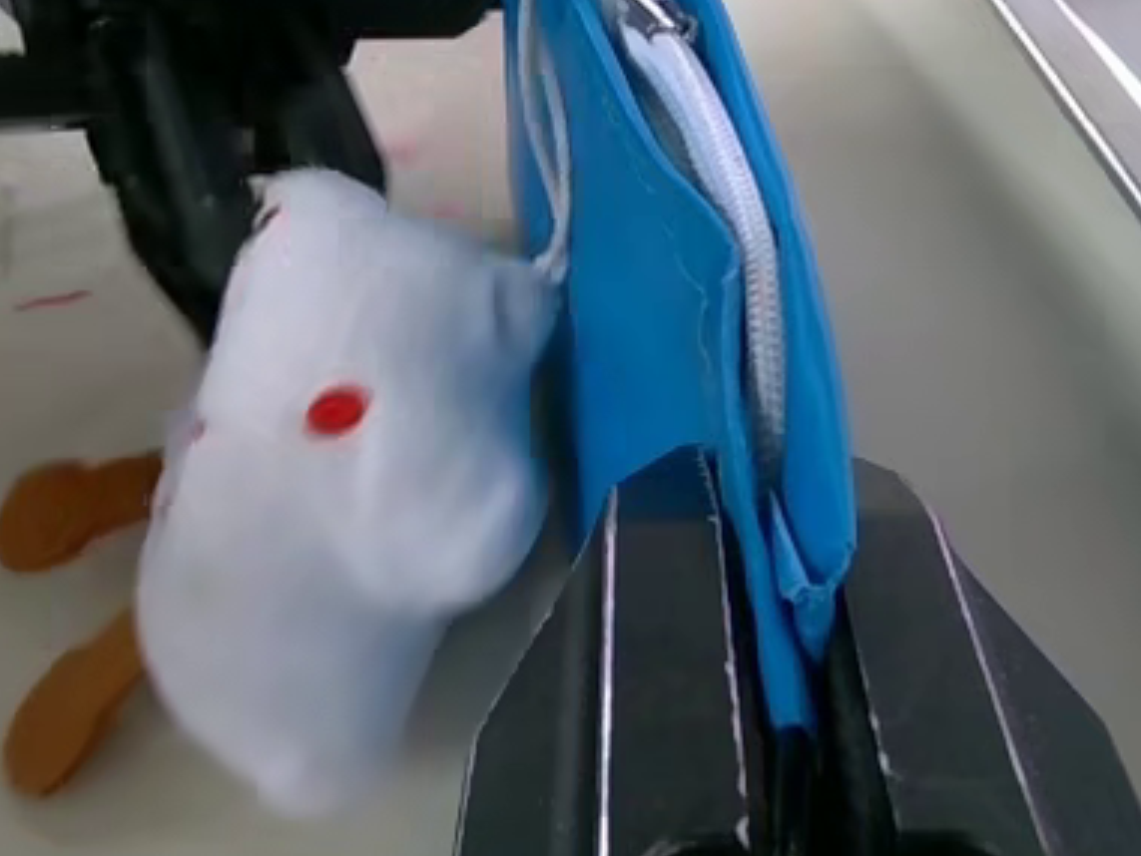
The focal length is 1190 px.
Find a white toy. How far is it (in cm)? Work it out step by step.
Position in the image: (357, 483)
Edges: (247, 780), (450, 229)
Apparent size = √((450 - 247)² + (780 - 229)²) = 587 px
True size ≈ 7.3 cm
Distance from the camera = focal length × true size / apparent size = 1190 × 7.3 / 587 = 14.8 cm
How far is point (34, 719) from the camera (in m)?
0.168
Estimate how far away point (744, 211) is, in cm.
8.8
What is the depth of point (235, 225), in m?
0.168
